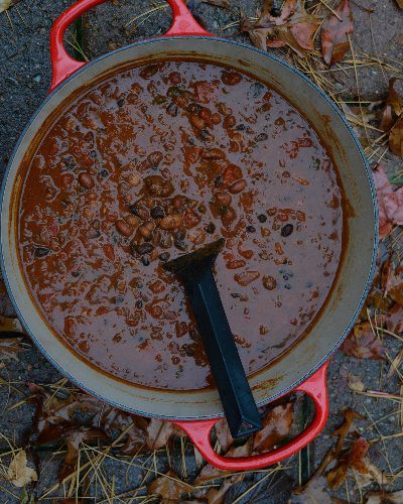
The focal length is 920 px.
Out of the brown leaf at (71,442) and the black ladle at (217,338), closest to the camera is the black ladle.
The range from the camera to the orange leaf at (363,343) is 81.9 cm.
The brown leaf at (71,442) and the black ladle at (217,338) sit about 20.3 cm from each other.
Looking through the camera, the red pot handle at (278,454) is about 68.3 cm away.
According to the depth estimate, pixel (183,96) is 71.4 cm from the camera.
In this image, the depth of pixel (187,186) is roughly 71.2 cm.
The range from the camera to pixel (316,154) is 73.0 cm.
